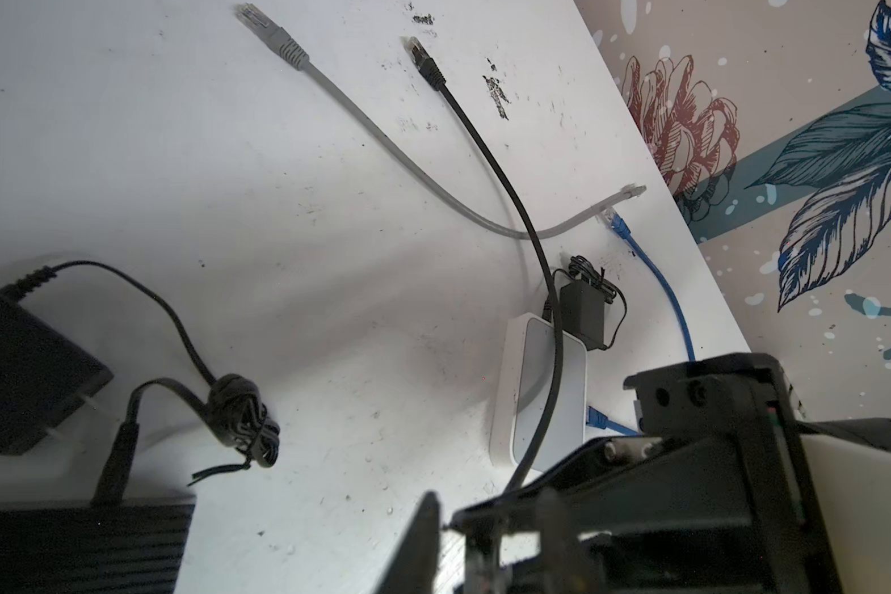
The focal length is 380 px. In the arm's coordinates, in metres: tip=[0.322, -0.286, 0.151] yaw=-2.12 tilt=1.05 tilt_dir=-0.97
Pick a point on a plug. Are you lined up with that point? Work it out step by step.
Plug: pixel (482, 581)
Where the gripper would land, going straight down: (325, 498)
Error right in the picture ≈ 0.002 m
Error up in the picture ≈ -0.014 m
Picture right, in the arm's axes = (cos(yaw), sin(yaw)) = (cos(-2.12), sin(-2.12)) = (-0.522, -0.853)
Picture up, in the arm's axes = (-sin(yaw), cos(yaw)) = (0.853, -0.522)
Move = error right × picture right + error up × picture up = 0.002 × (-0.522, -0.853) + (-0.014) × (0.853, -0.522) = (-0.013, 0.006) m
Target = tip + move = (0.322, -0.286) + (-0.013, 0.006) = (0.309, -0.280) m
Length of the move = √((-0.013)² + 0.006²) = 0.014 m
Lined up (within 0.02 m)? 0.014 < 0.02, so yes
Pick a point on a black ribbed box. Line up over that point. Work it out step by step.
Black ribbed box: pixel (62, 569)
Where the gripper would land, going straight down: (325, 498)
Error right in the picture ≈ -0.086 m
Error up in the picture ≈ -0.017 m
Picture right, in the arm's axes = (cos(yaw), sin(yaw)) = (cos(-2.12), sin(-2.12)) = (-0.522, -0.853)
Picture up, in the arm's axes = (-sin(yaw), cos(yaw)) = (0.853, -0.522)
Move = error right × picture right + error up × picture up = -0.086 × (-0.522, -0.853) + (-0.017) × (0.853, -0.522) = (0.030, 0.082) m
Target = tip + move = (0.322, -0.286) + (0.030, 0.082) = (0.352, -0.204) m
Length of the move = √(0.030² + 0.082²) = 0.087 m
Lined up already (within 0.02 m)? 0.087 ≥ 0.02, so no
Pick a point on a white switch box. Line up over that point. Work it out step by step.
White switch box: pixel (534, 392)
Where the gripper would land, going straight down: (325, 498)
Error right in the picture ≈ 0.125 m
Error up in the picture ≈ 0.060 m
Picture right, in the arm's axes = (cos(yaw), sin(yaw)) = (cos(-2.12), sin(-2.12)) = (-0.522, -0.853)
Picture up, in the arm's axes = (-sin(yaw), cos(yaw)) = (0.853, -0.522)
Move = error right × picture right + error up × picture up = 0.125 × (-0.522, -0.853) + 0.060 × (0.853, -0.522) = (-0.014, -0.138) m
Target = tip + move = (0.322, -0.286) + (-0.014, -0.138) = (0.308, -0.424) m
Length of the move = √((-0.014)² + (-0.138)²) = 0.139 m
Lined up already (within 0.02 m)? 0.139 ≥ 0.02, so no
